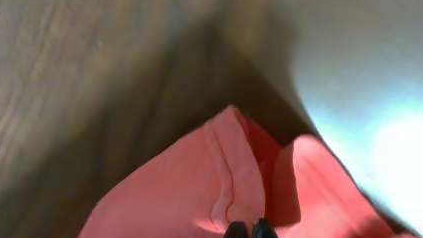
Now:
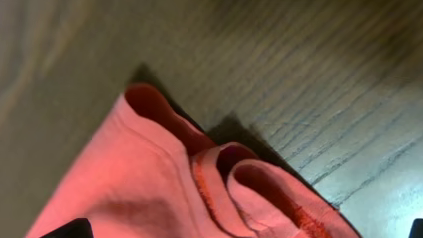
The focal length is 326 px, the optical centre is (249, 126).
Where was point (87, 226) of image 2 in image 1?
on the gripper
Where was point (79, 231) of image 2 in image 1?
on the gripper
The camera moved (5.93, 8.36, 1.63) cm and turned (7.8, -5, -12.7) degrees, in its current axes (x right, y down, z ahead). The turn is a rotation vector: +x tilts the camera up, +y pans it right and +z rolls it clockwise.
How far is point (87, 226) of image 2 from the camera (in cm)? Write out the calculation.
Match in image 1: it moves with the camera, so can't triangulate
Depth: about 9.3 cm
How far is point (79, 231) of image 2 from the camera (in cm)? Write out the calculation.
Match in image 1: it moves with the camera, so can't triangulate
Depth: about 8.8 cm
